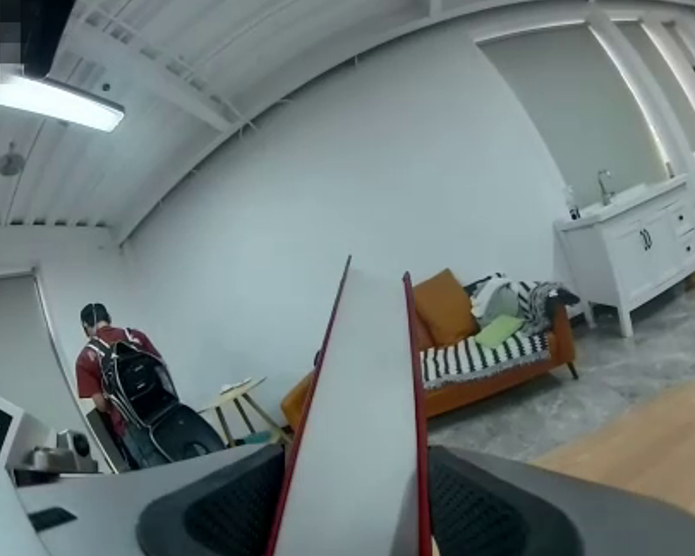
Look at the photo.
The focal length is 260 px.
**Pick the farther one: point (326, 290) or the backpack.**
point (326, 290)

